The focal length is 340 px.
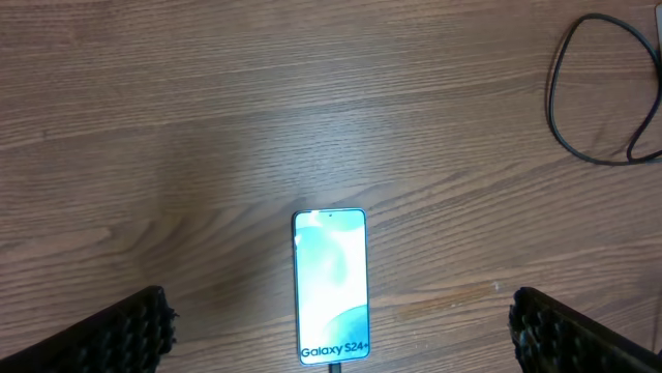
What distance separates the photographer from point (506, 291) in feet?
1.288

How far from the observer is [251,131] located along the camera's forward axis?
13.26 inches

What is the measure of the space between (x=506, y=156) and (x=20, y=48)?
1.638 ft

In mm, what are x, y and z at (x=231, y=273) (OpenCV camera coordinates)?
(-100, 85, 333)

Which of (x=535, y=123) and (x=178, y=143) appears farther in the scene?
(x=535, y=123)

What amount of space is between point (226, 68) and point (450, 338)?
0.378 m

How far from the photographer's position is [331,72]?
1.154ft

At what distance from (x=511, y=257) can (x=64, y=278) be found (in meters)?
0.465

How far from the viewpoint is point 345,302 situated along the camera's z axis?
1.136 feet

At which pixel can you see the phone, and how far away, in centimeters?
(339, 310), 34.5 centimeters

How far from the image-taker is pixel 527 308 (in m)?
0.086

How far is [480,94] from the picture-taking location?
1.262 ft

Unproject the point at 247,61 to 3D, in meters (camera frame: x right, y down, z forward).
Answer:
(-0.084, -0.125, 0.336)

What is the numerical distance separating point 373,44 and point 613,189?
0.354 metres

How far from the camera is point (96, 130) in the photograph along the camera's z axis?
31.0cm

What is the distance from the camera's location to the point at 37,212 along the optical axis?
11.86 inches

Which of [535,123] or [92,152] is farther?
[535,123]
